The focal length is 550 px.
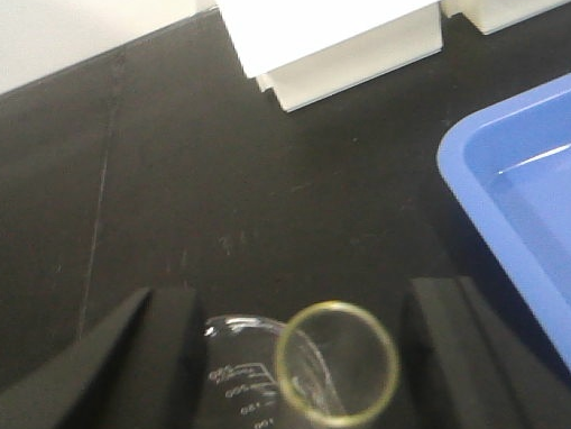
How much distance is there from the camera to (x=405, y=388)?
10.04 inches

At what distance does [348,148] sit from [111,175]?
0.671 ft

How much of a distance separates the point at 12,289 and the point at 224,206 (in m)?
0.162

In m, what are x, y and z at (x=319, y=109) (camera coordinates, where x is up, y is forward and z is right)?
(0.080, 0.413, 0.025)

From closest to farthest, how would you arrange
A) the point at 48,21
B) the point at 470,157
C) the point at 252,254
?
the point at 470,157, the point at 252,254, the point at 48,21

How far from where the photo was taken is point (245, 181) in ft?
1.271

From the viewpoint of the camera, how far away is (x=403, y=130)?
362 mm

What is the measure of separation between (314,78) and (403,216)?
0.436 feet

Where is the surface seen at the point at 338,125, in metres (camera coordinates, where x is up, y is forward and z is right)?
(0.064, 0.392, 0.038)

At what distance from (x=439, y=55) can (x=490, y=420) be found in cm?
36.8

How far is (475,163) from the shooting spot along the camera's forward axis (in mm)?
294

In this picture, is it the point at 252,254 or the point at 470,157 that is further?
the point at 252,254

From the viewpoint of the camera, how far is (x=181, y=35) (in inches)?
23.88

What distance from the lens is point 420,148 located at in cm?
34.6

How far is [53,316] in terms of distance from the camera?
0.365m

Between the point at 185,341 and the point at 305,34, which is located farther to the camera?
the point at 305,34

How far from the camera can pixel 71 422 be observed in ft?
0.236

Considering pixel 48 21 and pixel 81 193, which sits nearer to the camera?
pixel 81 193

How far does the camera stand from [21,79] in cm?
63.7

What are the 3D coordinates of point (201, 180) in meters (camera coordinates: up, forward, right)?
(0.025, 0.408, -0.062)

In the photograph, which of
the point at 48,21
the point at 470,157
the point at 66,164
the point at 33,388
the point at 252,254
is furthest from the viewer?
the point at 48,21

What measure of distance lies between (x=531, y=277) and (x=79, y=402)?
19.6 centimetres
